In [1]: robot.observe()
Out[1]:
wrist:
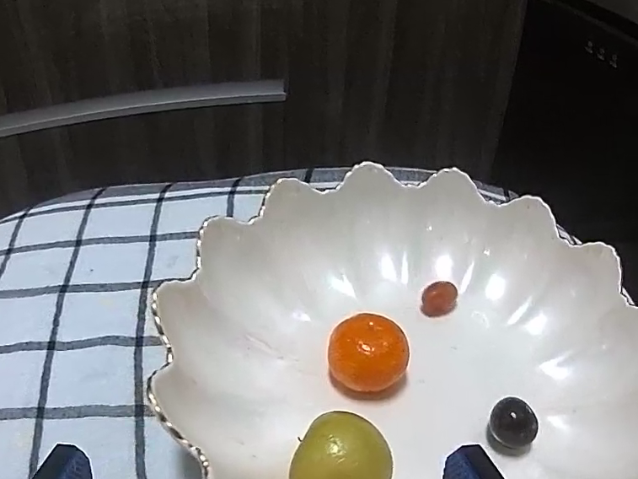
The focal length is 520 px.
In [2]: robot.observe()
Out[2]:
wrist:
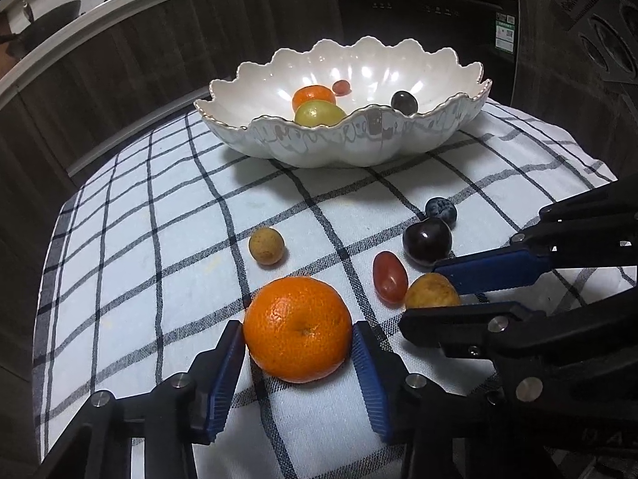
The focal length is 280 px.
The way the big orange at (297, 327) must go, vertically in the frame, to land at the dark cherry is up.
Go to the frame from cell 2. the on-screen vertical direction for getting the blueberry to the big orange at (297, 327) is down
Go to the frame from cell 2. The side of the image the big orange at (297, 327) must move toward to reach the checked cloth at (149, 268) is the left.
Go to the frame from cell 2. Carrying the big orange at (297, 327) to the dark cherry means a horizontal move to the right in the frame.
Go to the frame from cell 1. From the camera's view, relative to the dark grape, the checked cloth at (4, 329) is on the left.
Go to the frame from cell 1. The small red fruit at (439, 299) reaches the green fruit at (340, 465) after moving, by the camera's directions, 3 inches to the left, 3 inches down and 4 inches back.
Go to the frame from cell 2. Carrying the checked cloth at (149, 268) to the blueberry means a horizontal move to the right in the frame.
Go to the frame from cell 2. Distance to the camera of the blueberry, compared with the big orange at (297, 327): farther.
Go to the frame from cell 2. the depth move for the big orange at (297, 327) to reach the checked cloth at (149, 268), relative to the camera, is farther
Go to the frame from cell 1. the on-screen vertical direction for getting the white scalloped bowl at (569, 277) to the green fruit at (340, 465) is down
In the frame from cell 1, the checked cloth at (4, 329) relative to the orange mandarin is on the left.
